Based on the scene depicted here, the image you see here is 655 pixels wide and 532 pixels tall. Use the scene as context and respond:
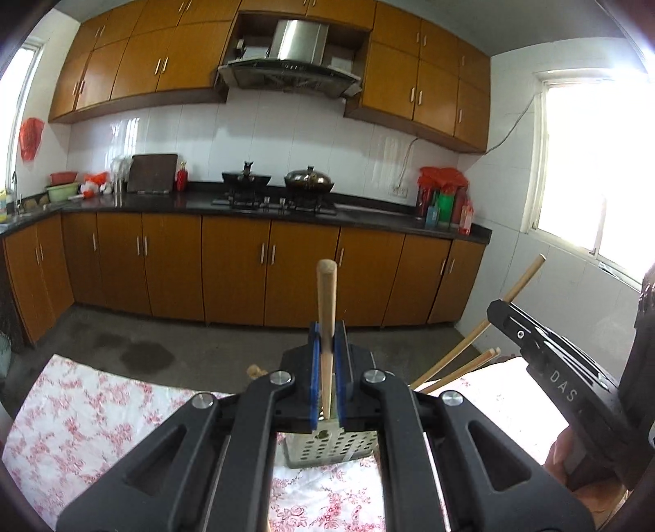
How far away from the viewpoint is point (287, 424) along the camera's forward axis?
2.41 inches

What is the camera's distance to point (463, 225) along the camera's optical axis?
5.333ft

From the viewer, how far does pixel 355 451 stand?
0.920 ft

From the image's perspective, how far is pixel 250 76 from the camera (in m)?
1.19

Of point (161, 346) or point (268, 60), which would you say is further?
point (161, 346)

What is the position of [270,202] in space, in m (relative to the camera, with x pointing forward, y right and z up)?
(1.422, -0.326, 0.379)

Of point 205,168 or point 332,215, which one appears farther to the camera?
point 205,168

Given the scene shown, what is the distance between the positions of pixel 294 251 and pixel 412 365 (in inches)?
39.25

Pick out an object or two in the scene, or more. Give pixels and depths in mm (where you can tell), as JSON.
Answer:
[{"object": "bright window", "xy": [594, 164]}, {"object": "perforated utensil holder", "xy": [328, 448], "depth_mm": 255}, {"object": "upright wooden chopstick", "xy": [326, 295]}, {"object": "pink floral cloth", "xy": [82, 409]}]

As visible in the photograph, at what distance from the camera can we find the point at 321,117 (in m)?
1.62

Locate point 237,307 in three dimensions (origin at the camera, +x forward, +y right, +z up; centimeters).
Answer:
(142.7, -52.7, -24.3)

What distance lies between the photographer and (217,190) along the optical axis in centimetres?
164.6

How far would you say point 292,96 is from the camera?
1.52 m

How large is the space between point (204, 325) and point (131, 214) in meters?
0.84

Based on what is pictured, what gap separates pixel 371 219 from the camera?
4.991 feet

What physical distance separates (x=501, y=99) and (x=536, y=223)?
103.7cm

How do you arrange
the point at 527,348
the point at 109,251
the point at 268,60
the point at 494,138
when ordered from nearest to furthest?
1. the point at 527,348
2. the point at 268,60
3. the point at 109,251
4. the point at 494,138

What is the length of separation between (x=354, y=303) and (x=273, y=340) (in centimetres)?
56.0
